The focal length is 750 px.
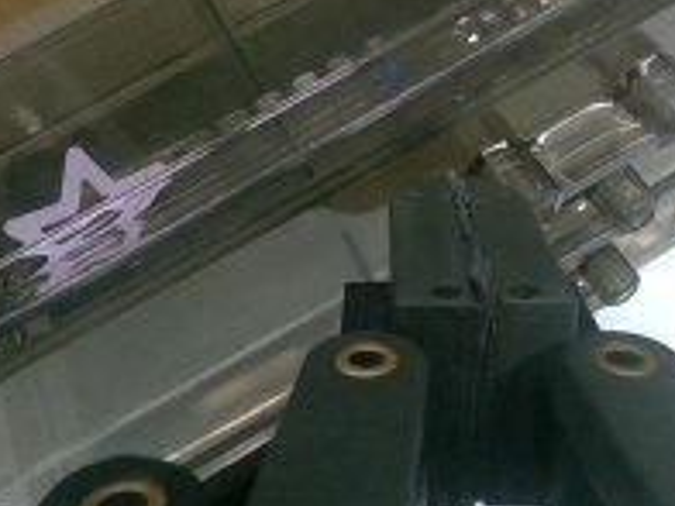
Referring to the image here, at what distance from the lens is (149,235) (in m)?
0.097

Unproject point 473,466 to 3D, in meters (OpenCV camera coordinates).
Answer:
(0.015, 0.023, 0.082)

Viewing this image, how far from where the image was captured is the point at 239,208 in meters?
0.098

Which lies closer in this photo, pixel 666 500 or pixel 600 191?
pixel 666 500

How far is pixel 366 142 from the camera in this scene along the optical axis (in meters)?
0.095

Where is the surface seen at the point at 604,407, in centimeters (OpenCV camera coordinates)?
(2.4, 1.4, 6.6)

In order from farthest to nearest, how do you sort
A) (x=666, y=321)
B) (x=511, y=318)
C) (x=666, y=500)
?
1. (x=666, y=321)
2. (x=511, y=318)
3. (x=666, y=500)

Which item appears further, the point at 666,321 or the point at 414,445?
the point at 666,321

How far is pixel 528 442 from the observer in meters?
0.081

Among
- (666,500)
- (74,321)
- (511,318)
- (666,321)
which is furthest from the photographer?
(666,321)

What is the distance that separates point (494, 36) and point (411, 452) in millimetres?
55

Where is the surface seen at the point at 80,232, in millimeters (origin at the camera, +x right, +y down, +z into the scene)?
(-33, -3, 99)

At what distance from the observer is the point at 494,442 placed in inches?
3.19

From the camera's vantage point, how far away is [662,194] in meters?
0.153

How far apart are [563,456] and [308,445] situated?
0.026 meters

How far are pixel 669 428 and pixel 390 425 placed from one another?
2.4 centimetres

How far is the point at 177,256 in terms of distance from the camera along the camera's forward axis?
0.098m

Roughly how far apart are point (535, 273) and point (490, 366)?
11 mm

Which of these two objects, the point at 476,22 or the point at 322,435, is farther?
the point at 476,22

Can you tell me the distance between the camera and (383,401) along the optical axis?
68 millimetres

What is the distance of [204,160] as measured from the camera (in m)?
0.100

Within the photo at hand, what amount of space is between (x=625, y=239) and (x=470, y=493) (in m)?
0.097
